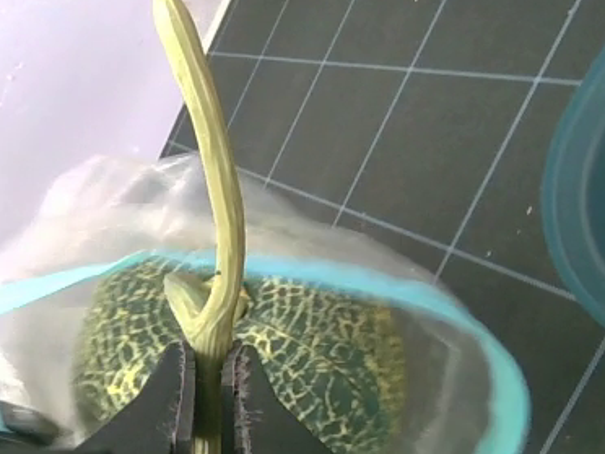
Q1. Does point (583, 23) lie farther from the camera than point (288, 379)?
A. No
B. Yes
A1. B

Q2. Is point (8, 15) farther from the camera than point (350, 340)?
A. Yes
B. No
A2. A

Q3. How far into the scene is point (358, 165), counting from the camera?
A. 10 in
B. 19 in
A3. B

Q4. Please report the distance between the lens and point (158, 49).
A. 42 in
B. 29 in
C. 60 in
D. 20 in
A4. B

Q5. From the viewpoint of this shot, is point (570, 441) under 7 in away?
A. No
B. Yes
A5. A

